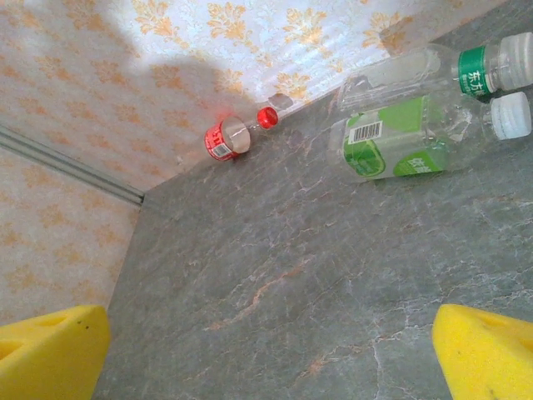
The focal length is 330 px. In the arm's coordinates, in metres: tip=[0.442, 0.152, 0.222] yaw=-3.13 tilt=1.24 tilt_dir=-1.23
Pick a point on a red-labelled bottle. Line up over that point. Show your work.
Red-labelled bottle: at (229, 138)
Spot straight below the gripper: (485, 388)
Error right in the image ≈ -0.225 m
Error up in the image ≈ 0.360 m
Image right, in the arm's axes = (cos(yaw), sin(yaw)) = (cos(-3.13), sin(-3.13)) = (-1.000, -0.012)
Image up, in the arm's axes = (-sin(yaw), cos(yaw)) = (0.012, -1.000)
Move = error right × image right + error up × image up = -0.225 × (-1.000, -0.012) + 0.360 × (0.012, -1.000) = (0.229, -0.357) m
New position = tip + move = (0.442, 0.152) + (0.229, -0.357) = (0.671, -0.205) m
Distance to move = √(0.229² + (-0.357)²) = 0.424 m
Lined up before the move (within 0.02 m)? 0.424 ≥ 0.02, so no
